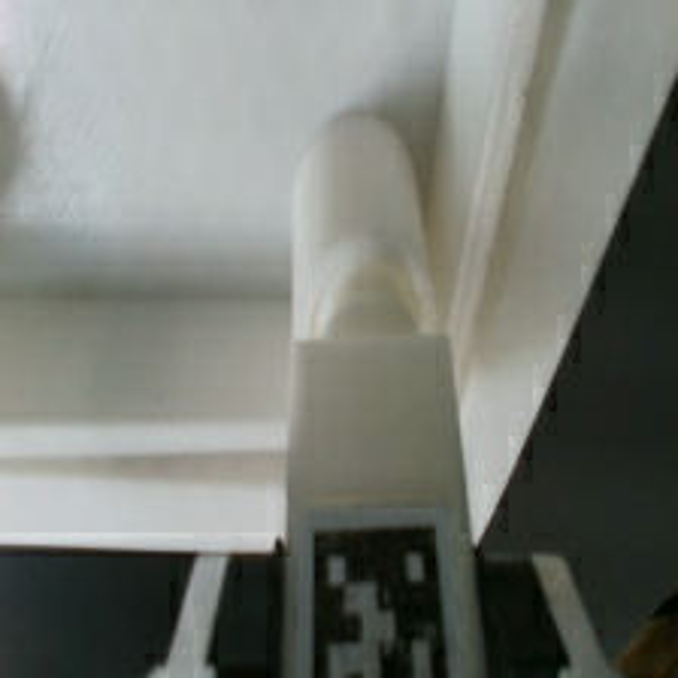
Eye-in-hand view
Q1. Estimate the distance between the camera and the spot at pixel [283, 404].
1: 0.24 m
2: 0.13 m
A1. 2

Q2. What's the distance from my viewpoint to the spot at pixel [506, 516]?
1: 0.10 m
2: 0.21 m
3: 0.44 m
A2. 2

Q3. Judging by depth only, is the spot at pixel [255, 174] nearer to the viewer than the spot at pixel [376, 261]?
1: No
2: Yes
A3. 1

